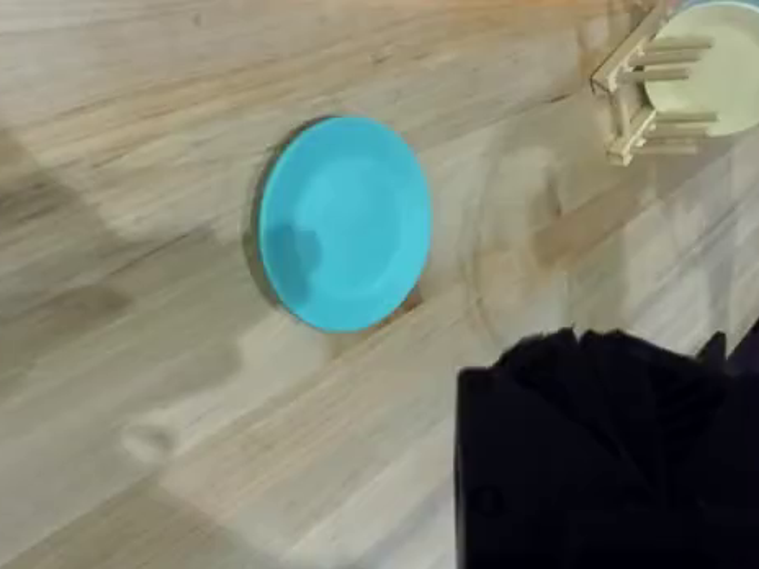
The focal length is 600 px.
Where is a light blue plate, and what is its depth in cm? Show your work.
Position in the image: (345, 203)
Edge pixels: (344, 118), (344, 331)
Apparent span = 331 - 118 = 213 px
True span ≈ 11.3 cm
Depth = focal length · true span / apparent span = 600 · 11.3 / 213 = 31.8 cm
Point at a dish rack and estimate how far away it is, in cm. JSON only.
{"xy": [648, 131], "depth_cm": 53.1}
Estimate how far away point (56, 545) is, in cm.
25.0
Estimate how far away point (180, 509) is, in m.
0.288
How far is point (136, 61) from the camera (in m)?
0.239
